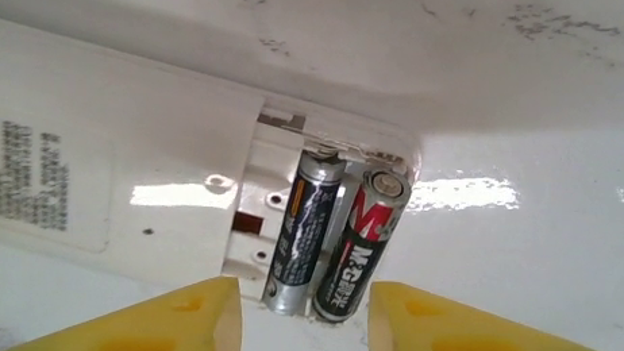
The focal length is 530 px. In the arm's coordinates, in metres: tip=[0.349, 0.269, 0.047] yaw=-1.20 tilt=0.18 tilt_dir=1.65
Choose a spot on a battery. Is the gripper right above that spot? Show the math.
Battery: pixel (381, 197)
Spot straight below the gripper: (323, 232)
Offset right in the image ~ 0.012 m
Offset up in the image ~ 0.011 m
Image right, in the arm's axes = (cos(yaw), sin(yaw)) = (cos(-1.20), sin(-1.20)) = (0.362, -0.932)
Image up, in the arm's axes = (-sin(yaw), cos(yaw)) = (0.932, 0.362)
Move = offset right * image right + offset up * image up = 0.012 * (0.362, -0.932) + 0.011 * (0.932, 0.362) = (0.015, -0.007) m
Goal = tip + move = (0.349, 0.269) + (0.015, -0.007) = (0.364, 0.262) m
Length of the move = sqrt(0.015**2 + (-0.007)**2) = 0.017 m
Lined up (within 0.02 m)? 0.017 < 0.02, so yes
